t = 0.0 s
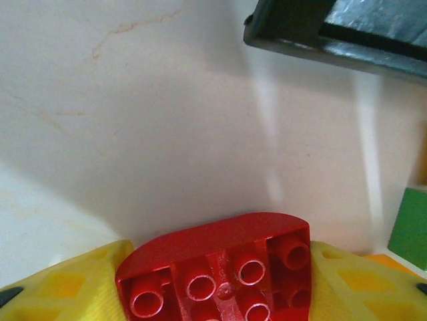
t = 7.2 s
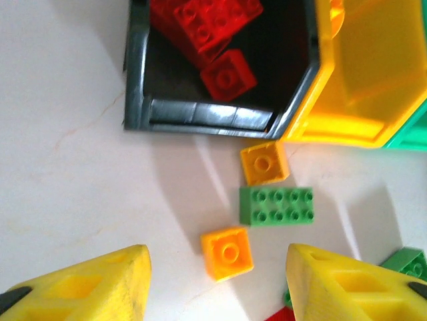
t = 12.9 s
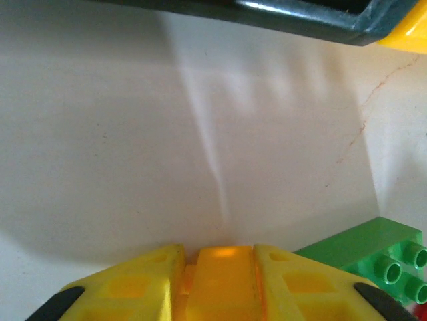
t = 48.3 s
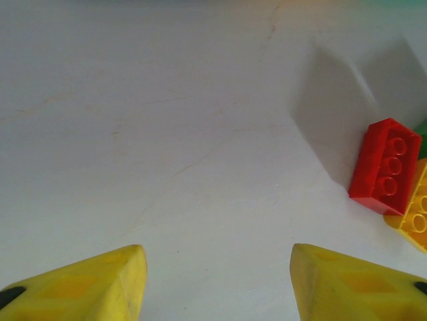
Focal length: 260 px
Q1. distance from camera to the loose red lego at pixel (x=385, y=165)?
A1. about 7.3 inches

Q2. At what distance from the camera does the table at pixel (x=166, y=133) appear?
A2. about 6.6 inches

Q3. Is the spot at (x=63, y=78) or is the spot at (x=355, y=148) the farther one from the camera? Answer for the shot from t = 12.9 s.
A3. the spot at (x=355, y=148)

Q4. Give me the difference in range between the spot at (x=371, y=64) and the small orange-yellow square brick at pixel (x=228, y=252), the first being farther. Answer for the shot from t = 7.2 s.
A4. about 2.5 inches

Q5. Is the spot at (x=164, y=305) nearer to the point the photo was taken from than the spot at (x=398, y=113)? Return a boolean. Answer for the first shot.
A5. true

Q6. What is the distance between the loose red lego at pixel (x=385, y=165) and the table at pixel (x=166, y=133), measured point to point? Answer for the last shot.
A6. about 6.1 inches

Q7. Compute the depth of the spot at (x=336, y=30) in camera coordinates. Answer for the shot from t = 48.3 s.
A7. about 8.7 inches

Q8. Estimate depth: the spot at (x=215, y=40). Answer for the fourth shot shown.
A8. about 7.4 inches

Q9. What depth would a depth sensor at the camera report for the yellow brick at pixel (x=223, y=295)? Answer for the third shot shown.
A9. about 2.8 inches

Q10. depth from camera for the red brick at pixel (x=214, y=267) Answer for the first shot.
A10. about 3.2 inches

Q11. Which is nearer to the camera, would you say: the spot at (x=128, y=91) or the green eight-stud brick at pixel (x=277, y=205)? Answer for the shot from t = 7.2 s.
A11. the spot at (x=128, y=91)

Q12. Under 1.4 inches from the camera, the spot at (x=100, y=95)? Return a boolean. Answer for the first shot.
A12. false

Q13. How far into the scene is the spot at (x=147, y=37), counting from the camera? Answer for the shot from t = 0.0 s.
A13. about 3.4 inches

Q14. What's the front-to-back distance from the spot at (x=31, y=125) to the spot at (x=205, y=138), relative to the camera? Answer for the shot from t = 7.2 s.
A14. about 1.9 inches

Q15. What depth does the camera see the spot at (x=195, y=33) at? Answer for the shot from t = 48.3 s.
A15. about 7.3 inches

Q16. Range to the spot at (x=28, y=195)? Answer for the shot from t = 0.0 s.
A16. about 3.4 inches

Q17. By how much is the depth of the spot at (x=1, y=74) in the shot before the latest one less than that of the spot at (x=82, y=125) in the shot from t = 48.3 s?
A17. 3.3 inches

